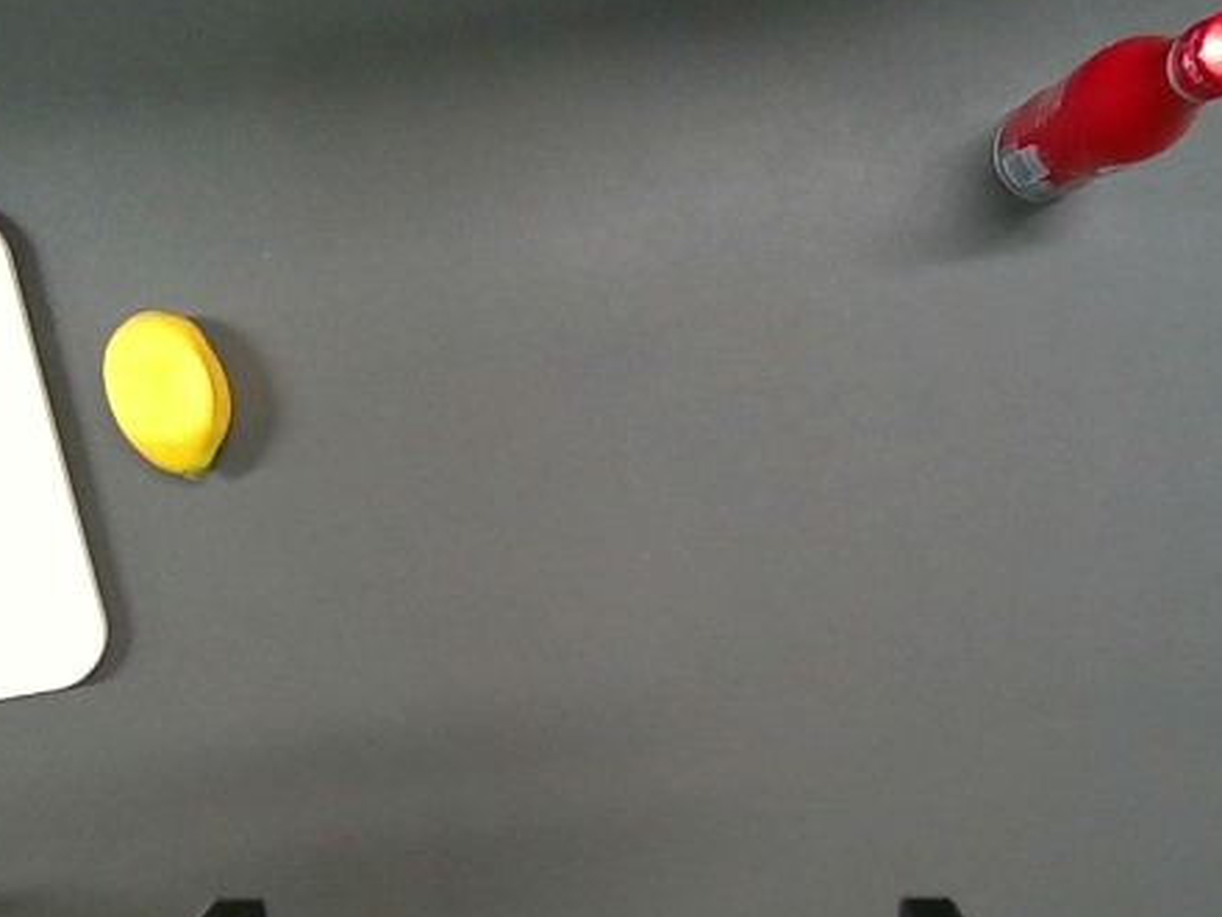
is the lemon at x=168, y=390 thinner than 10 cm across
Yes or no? Yes
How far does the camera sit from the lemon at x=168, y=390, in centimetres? 54.4 cm
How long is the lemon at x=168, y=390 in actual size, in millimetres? 85 mm
